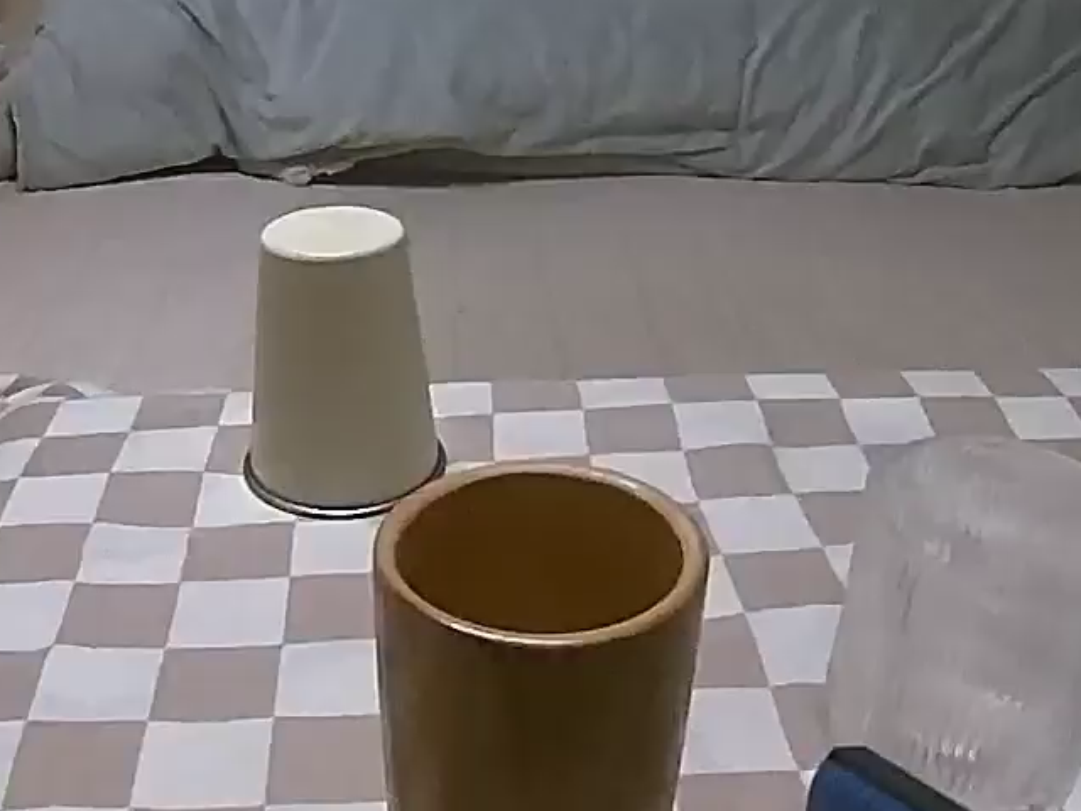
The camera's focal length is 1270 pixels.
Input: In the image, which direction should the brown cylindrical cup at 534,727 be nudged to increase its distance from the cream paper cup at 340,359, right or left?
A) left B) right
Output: B
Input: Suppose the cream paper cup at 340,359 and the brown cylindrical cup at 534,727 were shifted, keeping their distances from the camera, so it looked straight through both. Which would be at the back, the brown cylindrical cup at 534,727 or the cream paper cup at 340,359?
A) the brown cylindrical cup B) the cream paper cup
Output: B
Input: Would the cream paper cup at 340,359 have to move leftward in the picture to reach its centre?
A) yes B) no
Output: B
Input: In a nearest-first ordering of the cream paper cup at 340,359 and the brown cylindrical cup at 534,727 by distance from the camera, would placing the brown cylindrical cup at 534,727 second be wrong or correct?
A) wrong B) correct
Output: A
